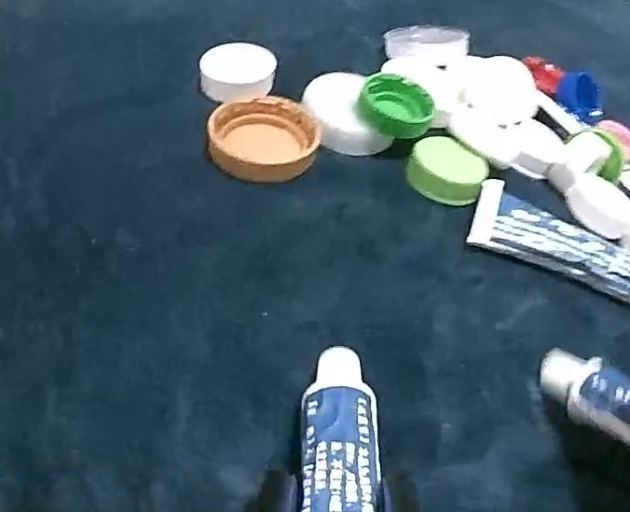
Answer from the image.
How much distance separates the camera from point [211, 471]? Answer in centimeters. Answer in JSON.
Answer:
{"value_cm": 14}
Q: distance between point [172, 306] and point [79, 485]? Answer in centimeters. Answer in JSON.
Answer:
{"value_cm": 6}
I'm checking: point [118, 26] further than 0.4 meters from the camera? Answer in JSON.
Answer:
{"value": false}
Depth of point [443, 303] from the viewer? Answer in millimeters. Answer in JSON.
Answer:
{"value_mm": 182}
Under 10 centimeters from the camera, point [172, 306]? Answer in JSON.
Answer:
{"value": false}
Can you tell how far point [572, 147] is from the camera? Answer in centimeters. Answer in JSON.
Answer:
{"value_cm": 23}
